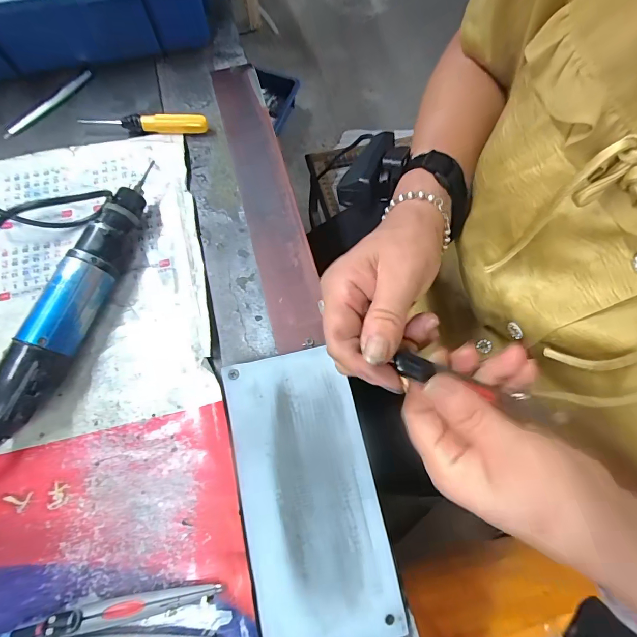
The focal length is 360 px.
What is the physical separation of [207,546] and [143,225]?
27.0 cm

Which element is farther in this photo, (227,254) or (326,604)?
(227,254)

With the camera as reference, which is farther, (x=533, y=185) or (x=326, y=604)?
(x=326, y=604)

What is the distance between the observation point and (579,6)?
179 mm

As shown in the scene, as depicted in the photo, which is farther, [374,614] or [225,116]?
[225,116]

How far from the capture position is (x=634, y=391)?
186mm

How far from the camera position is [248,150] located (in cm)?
35.0

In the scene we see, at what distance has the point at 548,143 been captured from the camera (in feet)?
0.64

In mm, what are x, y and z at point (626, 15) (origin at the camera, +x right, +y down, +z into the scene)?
(135, -133, 160)

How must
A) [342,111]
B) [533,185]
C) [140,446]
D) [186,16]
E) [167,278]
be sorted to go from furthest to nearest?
[342,111], [186,16], [167,278], [140,446], [533,185]

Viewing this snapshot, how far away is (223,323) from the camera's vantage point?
0.31m

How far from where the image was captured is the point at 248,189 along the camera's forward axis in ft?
1.13

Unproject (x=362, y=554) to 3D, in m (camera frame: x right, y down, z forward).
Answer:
(0.030, 0.159, 0.245)

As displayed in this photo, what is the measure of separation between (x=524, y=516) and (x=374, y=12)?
1875 mm

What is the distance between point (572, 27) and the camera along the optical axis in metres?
0.18

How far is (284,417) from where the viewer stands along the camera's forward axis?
27.2 centimetres

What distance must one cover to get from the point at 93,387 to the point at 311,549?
205 mm

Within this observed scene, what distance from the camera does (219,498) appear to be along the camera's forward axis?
0.852 ft

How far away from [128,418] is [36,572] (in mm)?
112

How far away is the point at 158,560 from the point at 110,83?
457 millimetres

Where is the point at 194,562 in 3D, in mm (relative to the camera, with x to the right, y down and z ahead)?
(-85, 166, 248)

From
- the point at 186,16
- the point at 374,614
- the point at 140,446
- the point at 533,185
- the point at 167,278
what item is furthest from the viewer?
the point at 186,16

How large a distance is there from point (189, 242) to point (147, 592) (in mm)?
263
